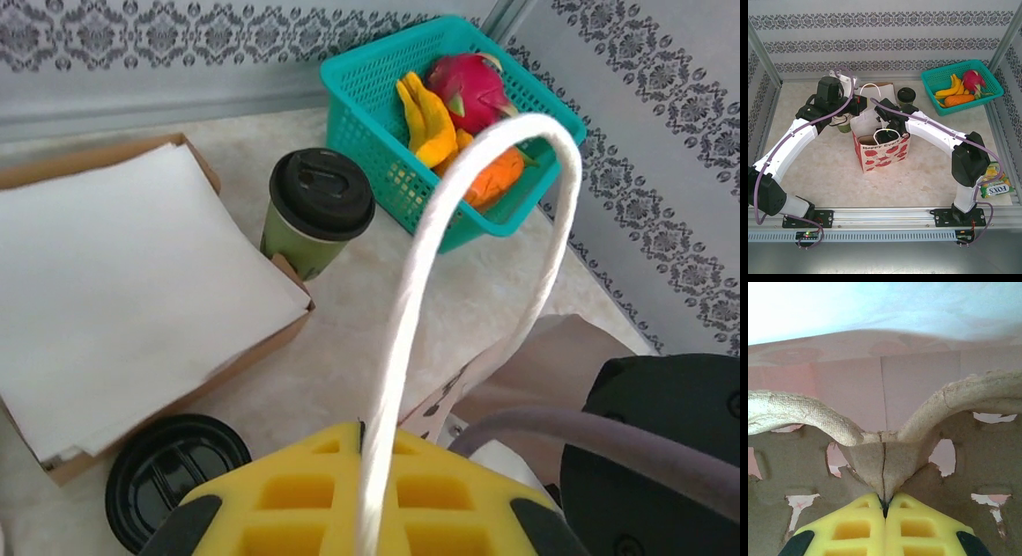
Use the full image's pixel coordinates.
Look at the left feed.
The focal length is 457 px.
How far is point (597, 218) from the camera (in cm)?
70.7
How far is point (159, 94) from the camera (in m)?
0.494
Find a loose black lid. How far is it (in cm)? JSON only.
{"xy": [173, 482], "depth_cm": 30.4}
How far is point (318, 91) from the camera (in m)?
0.628
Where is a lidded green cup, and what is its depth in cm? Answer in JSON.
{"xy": [318, 216], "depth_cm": 34.4}
